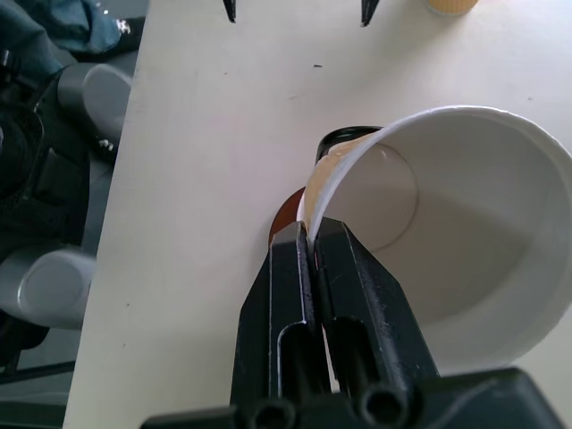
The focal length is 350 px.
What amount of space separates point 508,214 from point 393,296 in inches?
2.70

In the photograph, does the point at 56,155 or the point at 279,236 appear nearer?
the point at 279,236

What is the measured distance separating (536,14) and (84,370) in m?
0.497

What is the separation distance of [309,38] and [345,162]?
27.8 centimetres

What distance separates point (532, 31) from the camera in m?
0.331

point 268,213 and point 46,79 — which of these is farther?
point 46,79

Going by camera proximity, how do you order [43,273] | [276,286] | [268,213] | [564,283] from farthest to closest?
[43,273] > [268,213] > [564,283] > [276,286]

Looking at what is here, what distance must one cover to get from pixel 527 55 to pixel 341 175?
35.3cm

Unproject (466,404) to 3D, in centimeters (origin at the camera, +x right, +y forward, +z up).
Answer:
(2.5, 4.8, -2.6)

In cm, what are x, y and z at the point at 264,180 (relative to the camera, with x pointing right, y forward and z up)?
(-1.3, 28.3, 2.6)

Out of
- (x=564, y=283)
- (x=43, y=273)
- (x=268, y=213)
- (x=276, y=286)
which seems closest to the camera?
(x=276, y=286)

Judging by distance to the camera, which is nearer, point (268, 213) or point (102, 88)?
point (268, 213)

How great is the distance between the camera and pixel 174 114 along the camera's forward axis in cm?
29.2

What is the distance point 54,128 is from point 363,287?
463 mm

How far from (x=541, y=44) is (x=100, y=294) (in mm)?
441

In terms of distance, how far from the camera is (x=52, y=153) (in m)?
0.400

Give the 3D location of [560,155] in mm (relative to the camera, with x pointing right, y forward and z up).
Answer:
(68, 84, 14)

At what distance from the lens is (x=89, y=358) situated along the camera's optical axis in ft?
0.810

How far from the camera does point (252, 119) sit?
295 mm

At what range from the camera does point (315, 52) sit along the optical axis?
31.4 cm

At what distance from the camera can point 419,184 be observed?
14.9 centimetres

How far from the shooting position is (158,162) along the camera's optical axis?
0.282 m

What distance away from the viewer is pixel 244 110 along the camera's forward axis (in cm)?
29.7
